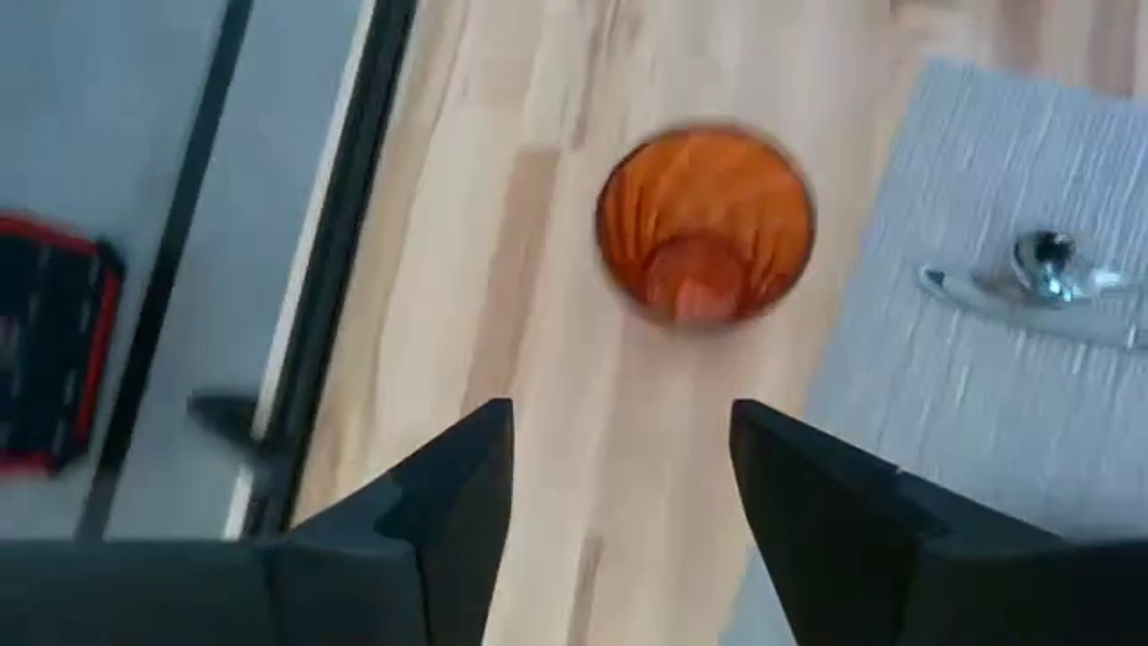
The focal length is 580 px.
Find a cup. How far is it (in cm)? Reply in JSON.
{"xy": [705, 223], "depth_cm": 23.4}
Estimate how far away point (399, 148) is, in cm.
40.3
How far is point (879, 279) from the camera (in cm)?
33.4
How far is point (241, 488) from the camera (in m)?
0.358
